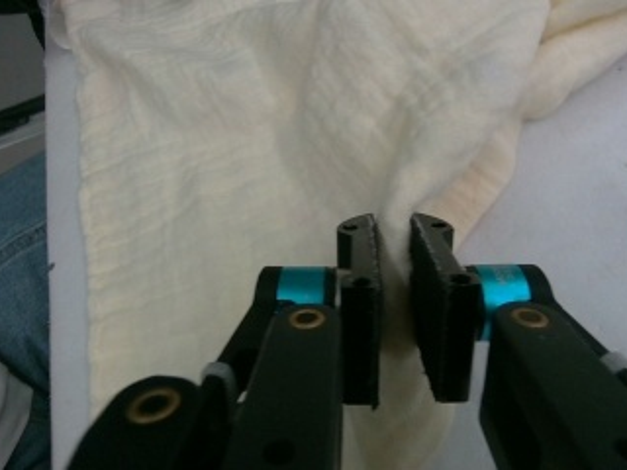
So how far is the cloth at (x=255, y=126) from point (x=473, y=353)? (in metres)
0.125
Tell me if point (x=95, y=149) is nearer to the camera than 0.1 m. Reply YES or NO.
NO
In this picture, how far from the camera is the cloth at (x=255, y=126)? (in metres)
0.169
Depth check: is point (x=159, y=149) in front of point (x=273, y=284) from the camera's point of view? Reply YES or NO.
NO
Report the depth value at point (x=535, y=153). (in metres)
0.135
Work out how far point (x=539, y=196) is from the camera's viewpoint. (in metres)
0.127
